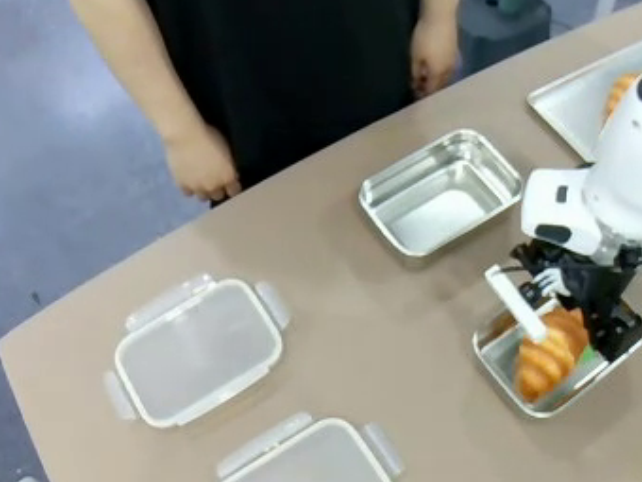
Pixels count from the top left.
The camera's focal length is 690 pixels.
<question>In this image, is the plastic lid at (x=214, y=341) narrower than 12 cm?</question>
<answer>no</answer>
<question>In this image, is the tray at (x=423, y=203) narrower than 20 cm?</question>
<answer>yes</answer>
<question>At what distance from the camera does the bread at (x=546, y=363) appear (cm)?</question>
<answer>The camera is 72.6 cm from the bread at (x=546, y=363).</answer>
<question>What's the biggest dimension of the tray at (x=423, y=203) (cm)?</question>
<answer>It measures roughly 18.2 cm.</answer>
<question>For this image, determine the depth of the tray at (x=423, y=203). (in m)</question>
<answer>0.873 m or so.</answer>
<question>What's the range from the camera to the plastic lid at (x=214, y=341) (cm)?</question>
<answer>That's 79.4 cm.</answer>
